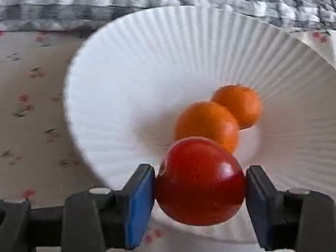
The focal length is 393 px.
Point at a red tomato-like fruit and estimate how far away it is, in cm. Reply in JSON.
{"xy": [200, 181], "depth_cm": 13.5}
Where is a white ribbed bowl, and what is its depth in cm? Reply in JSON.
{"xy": [311, 86], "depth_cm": 30.7}
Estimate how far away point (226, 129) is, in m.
0.24
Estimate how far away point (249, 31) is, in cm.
33.5
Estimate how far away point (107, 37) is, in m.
0.28
